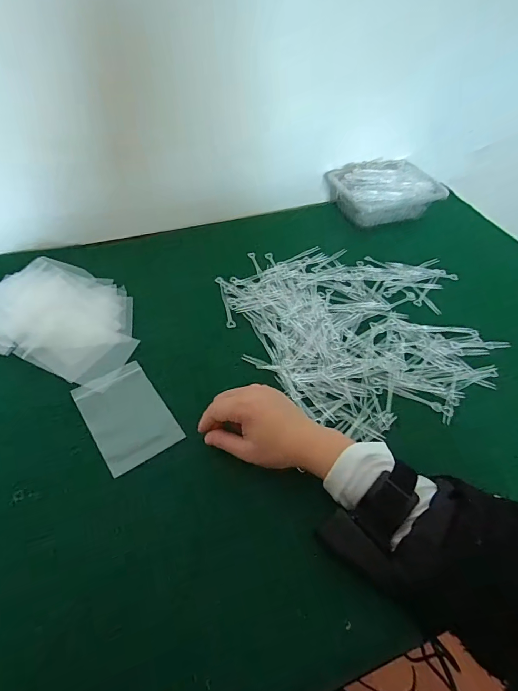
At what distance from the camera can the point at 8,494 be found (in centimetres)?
36.2

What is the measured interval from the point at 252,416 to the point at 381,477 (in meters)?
0.124

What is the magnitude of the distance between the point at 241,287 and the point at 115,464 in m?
0.295

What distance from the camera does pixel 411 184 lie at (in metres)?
0.651

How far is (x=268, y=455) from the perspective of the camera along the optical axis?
0.352m

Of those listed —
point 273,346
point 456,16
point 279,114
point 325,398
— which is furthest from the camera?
point 456,16

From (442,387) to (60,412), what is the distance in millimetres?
440

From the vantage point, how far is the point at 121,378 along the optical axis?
447mm

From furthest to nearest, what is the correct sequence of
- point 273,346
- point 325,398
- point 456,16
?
point 456,16 → point 273,346 → point 325,398

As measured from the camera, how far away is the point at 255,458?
355 mm

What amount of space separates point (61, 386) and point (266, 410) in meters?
0.244

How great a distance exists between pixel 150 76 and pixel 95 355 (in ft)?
2.339

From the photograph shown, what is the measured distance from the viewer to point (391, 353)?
487 mm

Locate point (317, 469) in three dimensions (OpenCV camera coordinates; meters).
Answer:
(0.053, 0.111, 0.345)

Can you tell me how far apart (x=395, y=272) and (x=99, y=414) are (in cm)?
46.0

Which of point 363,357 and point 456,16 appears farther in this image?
point 456,16

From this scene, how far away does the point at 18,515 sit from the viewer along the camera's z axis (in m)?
0.354

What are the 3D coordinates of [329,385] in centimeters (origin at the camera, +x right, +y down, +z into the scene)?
(8.3, 4.7, 44.8)

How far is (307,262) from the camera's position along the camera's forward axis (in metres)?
0.601

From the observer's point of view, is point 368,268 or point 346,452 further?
point 368,268

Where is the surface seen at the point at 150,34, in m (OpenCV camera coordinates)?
(-0.227, -0.652, 0.806)

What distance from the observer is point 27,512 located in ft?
1.165

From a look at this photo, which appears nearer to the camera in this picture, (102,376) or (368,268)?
(102,376)
